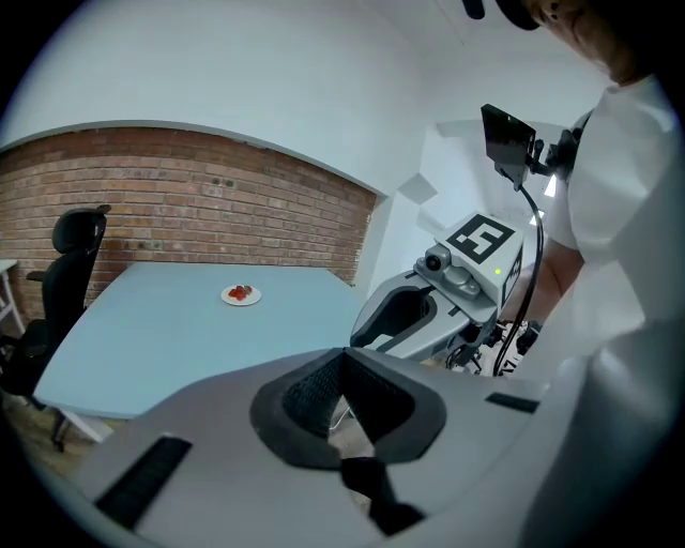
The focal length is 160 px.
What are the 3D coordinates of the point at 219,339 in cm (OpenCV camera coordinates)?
(-32.9, 18.4, 35.4)

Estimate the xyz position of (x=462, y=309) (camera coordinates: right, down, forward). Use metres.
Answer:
(0.105, 0.033, 0.120)

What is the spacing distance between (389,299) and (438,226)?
78.52 inches

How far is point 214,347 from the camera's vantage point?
327mm

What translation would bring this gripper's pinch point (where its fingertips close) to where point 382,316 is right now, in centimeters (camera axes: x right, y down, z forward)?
(3.5, -0.5, 5.7)

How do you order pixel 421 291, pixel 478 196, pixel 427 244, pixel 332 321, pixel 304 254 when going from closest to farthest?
pixel 421 291
pixel 332 321
pixel 304 254
pixel 427 244
pixel 478 196

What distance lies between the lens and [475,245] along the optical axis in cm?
12.8

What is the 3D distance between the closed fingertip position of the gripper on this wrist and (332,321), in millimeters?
507

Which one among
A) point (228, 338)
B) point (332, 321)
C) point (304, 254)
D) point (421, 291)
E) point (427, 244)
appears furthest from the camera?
point (427, 244)

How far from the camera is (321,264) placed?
3.939ft

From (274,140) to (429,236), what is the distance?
1.718m

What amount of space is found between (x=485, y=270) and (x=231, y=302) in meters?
0.651

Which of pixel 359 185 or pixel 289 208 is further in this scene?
pixel 359 185

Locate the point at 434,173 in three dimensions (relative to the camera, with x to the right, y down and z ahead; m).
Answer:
(0.730, -0.781, 1.073)

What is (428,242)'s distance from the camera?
1.733 metres

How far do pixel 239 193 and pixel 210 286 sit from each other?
0.499m

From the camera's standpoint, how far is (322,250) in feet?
3.816

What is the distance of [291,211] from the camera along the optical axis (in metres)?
0.925

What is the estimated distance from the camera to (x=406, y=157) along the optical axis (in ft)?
3.363

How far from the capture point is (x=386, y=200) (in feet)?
3.912

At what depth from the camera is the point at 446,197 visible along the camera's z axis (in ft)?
5.041

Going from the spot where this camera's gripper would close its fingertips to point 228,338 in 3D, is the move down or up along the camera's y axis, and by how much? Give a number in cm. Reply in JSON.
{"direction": "down", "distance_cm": 13.1}

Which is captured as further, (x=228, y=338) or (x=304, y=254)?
(x=304, y=254)

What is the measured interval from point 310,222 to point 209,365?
931 millimetres

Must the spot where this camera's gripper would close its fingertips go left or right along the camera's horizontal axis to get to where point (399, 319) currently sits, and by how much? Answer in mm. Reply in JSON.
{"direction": "right", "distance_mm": 62}

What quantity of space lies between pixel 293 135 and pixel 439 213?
1.659 metres

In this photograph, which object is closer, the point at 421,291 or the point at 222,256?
the point at 421,291
